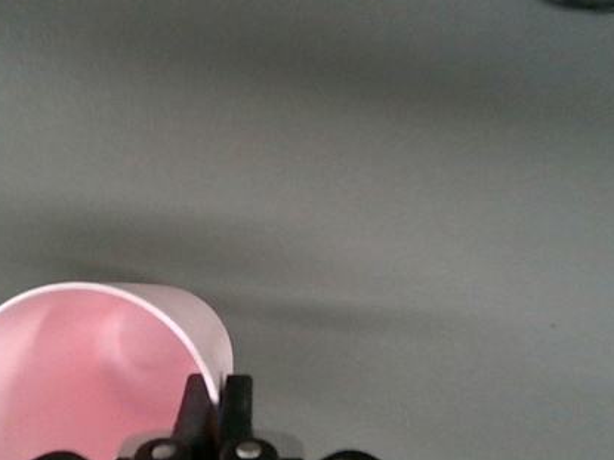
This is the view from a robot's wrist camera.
**Question:** Depth to the point at (105, 150), please. Report lengths in millimetres. A rough figure will do. Digits only.
**Answer:** 298

**Question:** Could you estimate how far the point at (225, 300) is from the camera in millimetres? A rough figure will do. Digits only.
**Answer:** 311

**Question:** Does the point at (212, 348) appear closer to the camera than the point at (281, 53) in this picture? (Y/N)
**Answer:** Y

**Question:** Need the closer of the point at (86, 361) and the point at (119, 215) to the camera.
**Answer:** point at (86, 361)

